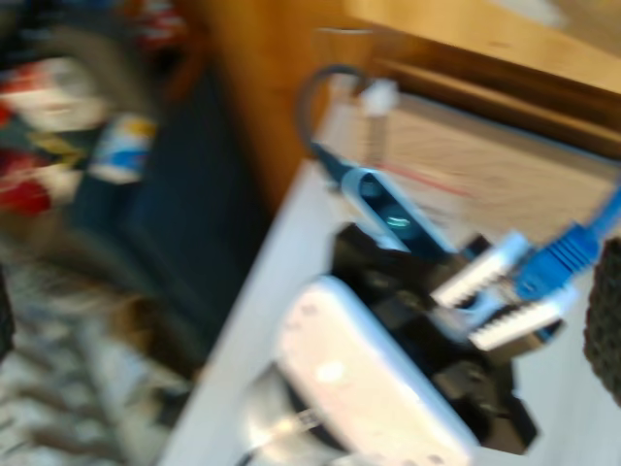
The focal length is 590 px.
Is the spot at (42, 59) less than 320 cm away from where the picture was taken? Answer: Yes.
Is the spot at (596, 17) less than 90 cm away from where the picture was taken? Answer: Yes.
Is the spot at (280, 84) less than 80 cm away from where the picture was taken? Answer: No.
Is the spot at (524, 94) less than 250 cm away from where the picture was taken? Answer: Yes.
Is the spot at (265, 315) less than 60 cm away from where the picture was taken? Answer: No.
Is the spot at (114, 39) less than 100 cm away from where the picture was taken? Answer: No.
